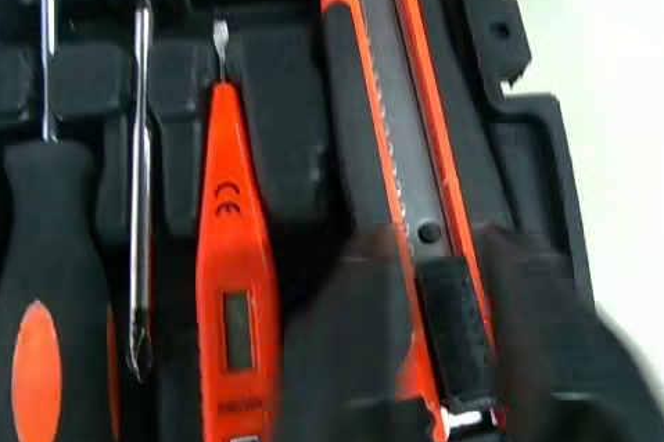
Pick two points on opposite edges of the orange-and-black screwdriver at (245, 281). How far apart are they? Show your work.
True span ≈ 1.7 cm
Opposite edges: (197, 283), (274, 280)
Span in pixels = √((274 − 197)² + (283 − 280)²) = 77 px
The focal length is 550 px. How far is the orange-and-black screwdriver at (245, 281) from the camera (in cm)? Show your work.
Depth = focal length × true span / span in pixels = 550 × 1.7 / 77 = 12.1 cm
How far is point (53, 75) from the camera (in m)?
0.131
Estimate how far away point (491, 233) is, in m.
0.108
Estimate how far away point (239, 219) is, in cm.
12.5
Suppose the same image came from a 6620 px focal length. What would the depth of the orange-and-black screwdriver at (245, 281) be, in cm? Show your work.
Depth = focal length × true span / span in pixels = 6620 × 1.7 / 77 = 146.2 cm
